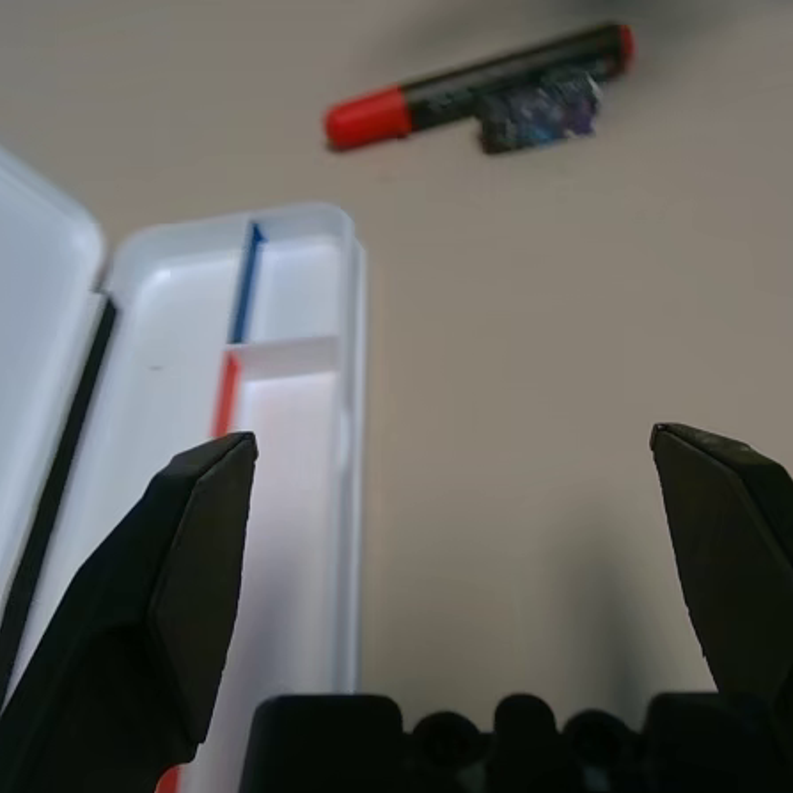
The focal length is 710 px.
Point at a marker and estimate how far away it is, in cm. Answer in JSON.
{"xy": [423, 103], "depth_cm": 27.2}
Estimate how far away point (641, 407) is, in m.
0.188
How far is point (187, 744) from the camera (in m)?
0.090
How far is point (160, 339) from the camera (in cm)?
23.0
